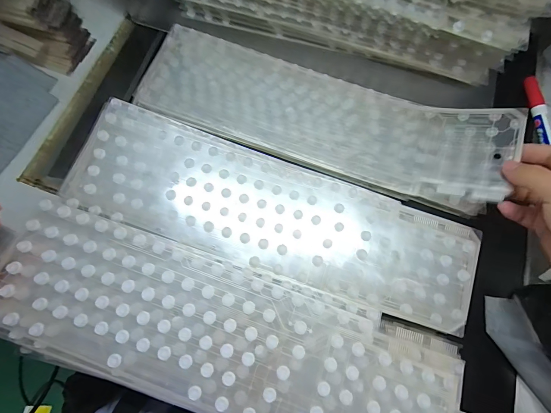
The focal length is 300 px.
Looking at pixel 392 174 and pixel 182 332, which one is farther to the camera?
pixel 392 174

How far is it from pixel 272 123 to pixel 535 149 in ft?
0.857

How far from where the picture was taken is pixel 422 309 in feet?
0.943

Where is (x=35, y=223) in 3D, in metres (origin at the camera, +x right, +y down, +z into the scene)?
(-0.221, 0.016, 0.280)

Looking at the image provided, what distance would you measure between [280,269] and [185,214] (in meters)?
0.110

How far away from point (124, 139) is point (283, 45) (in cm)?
25.3

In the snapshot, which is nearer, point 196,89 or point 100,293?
point 100,293

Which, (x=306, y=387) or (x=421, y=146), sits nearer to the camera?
(x=306, y=387)

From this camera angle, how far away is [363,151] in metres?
0.340

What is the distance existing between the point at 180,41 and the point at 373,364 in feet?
1.344

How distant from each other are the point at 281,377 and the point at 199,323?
3.22 inches

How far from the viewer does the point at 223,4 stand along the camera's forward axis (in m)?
0.375

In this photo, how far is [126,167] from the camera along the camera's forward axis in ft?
1.029

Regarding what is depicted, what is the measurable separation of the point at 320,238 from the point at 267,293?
0.075 m

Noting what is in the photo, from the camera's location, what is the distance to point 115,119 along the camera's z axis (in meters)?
0.325

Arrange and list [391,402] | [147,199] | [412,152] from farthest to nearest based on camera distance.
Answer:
[412,152] → [147,199] → [391,402]

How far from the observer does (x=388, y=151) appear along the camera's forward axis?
0.340 m

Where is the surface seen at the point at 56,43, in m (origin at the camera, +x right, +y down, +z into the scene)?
(-0.274, -0.203, 0.380)

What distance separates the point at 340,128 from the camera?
34.8 cm

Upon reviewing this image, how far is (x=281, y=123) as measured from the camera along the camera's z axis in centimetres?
34.8

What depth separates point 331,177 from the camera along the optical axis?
0.328m

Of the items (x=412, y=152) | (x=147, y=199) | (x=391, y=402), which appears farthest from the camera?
(x=412, y=152)

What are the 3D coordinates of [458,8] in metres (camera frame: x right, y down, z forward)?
(0.185, -0.200, 0.307)
